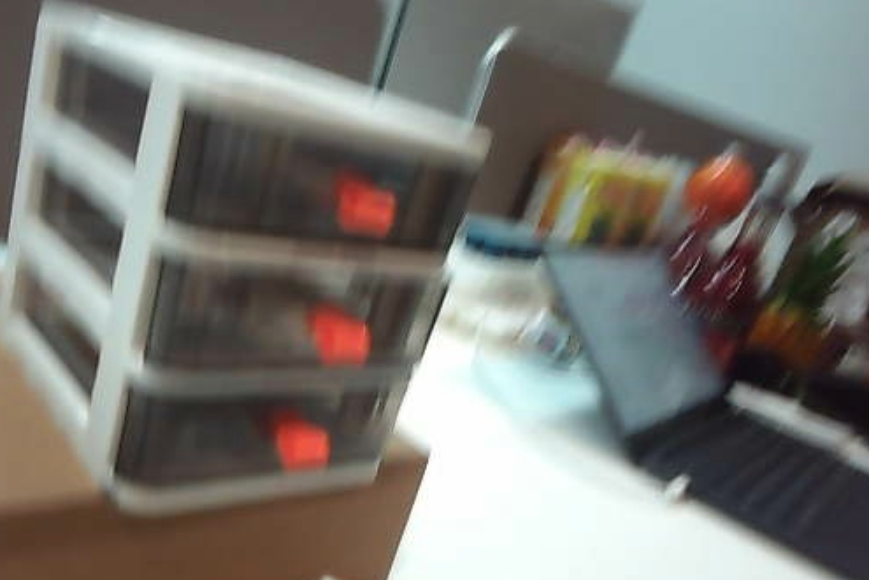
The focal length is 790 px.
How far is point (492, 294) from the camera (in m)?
0.972
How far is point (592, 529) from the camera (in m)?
0.568
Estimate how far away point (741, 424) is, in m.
0.843
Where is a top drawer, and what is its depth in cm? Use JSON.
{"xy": [248, 178], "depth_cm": 27.0}
